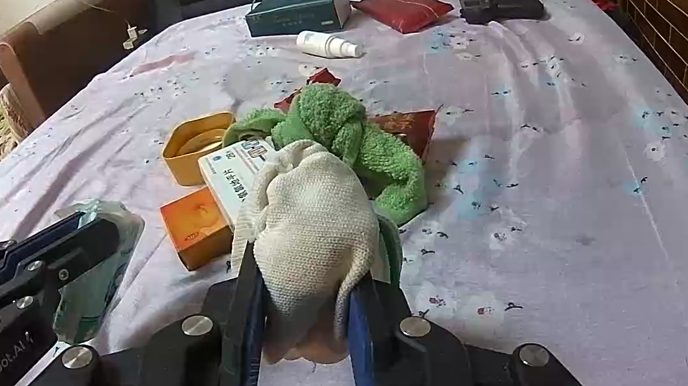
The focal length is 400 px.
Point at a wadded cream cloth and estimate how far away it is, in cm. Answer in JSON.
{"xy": [306, 216], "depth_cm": 10.1}
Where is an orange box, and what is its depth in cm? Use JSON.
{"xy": [197, 225], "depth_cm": 25.1}
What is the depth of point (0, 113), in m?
2.19
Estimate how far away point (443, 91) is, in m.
0.35
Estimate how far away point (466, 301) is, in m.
0.18
